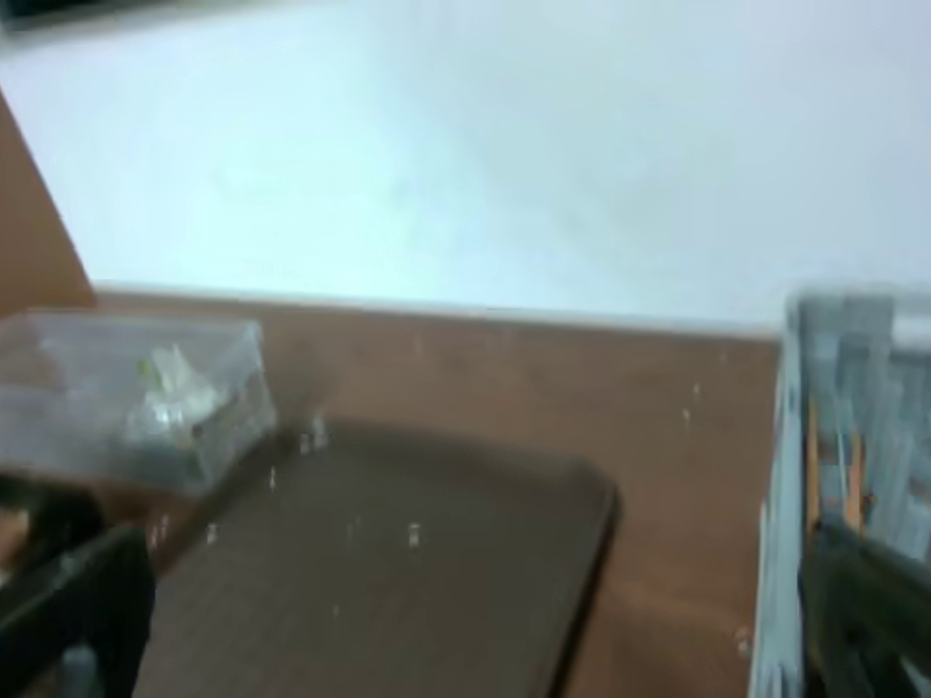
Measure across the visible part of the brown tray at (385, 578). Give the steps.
Physical span ≈ 29.4 cm
Edges: (181, 560), (598, 560)
Span in the image = 598 - 181 = 417 px
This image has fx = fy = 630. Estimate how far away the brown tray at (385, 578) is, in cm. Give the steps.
Distance from the camera = focal length * physical span / span in the image = 630 * 29.4 / 417 = 44.4 cm
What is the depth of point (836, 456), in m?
0.435
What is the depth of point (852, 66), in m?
0.477
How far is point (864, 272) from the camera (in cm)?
54.5
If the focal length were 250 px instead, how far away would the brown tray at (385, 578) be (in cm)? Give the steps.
Distance from the camera = focal length * physical span / span in the image = 250 * 29.4 / 417 = 17.6 cm
